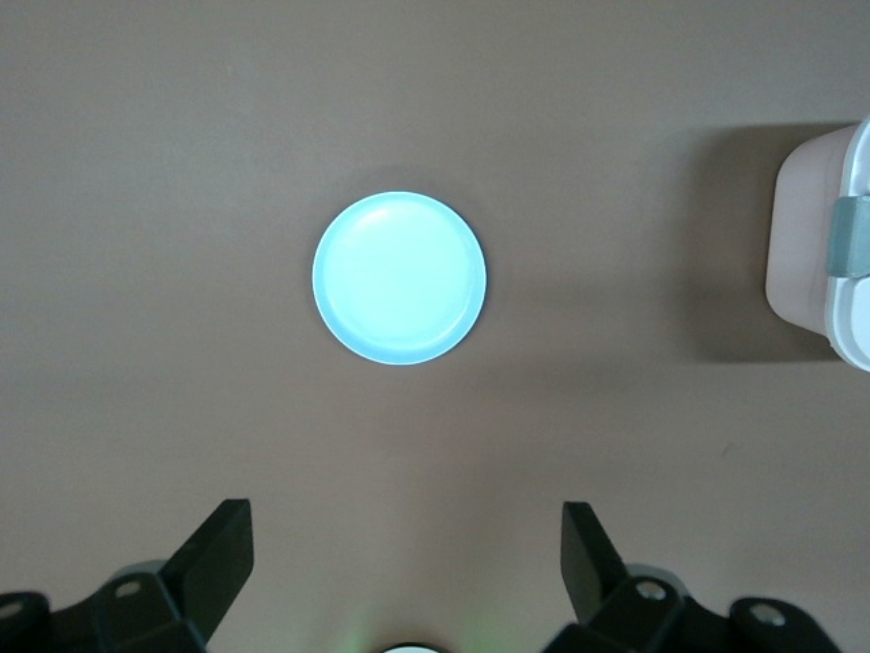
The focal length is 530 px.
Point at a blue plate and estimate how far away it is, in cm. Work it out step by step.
Pixel: (400, 268)
Endpoints: (313, 278), (484, 278)
Size in the image = 484 - 313 = 171 px
Actual size: about 18.5 cm
Distance from the camera = focal length * actual size / size in the image = 530 * 18.5 / 171 = 57.3 cm
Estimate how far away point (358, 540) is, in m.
0.65
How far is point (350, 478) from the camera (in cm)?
62.9
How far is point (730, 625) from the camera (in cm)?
9.8
